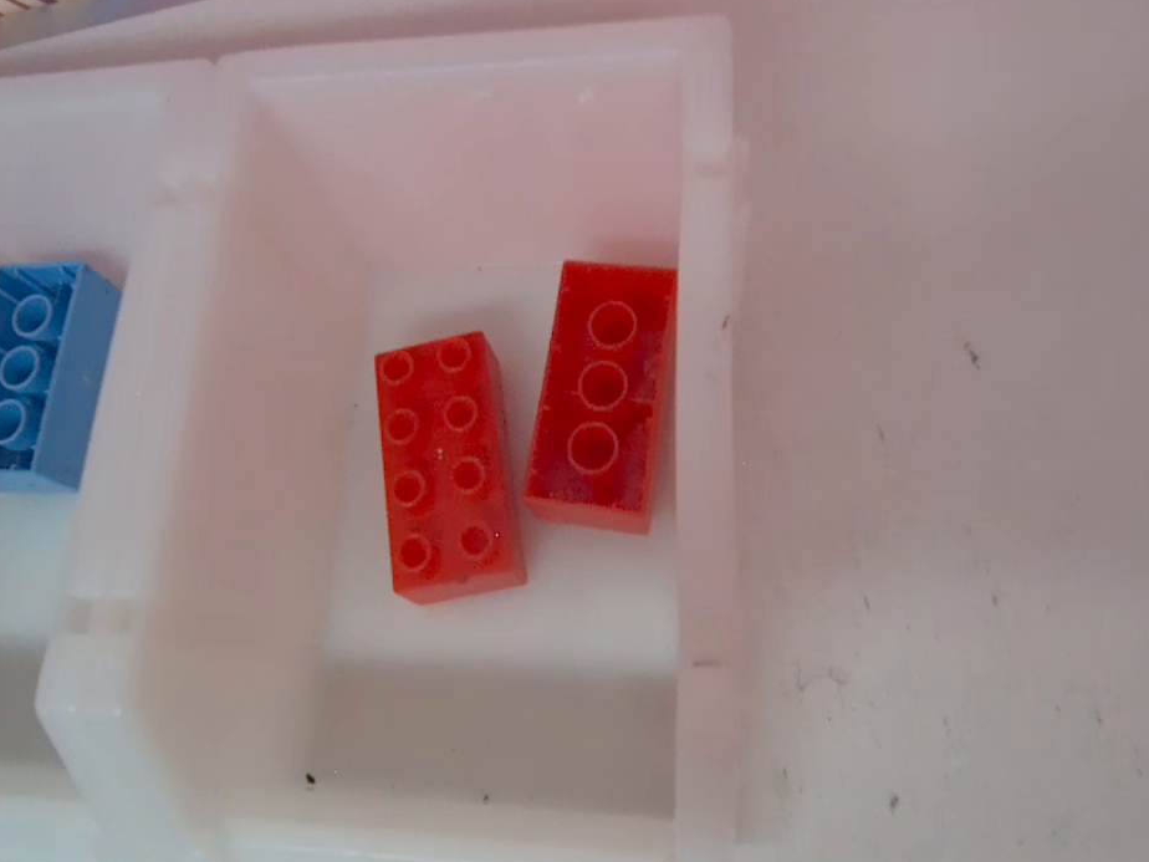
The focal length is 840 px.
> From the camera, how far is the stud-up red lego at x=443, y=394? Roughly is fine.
22 centimetres.
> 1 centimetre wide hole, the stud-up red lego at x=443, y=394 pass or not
No.
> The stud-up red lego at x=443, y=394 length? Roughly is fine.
6 centimetres.
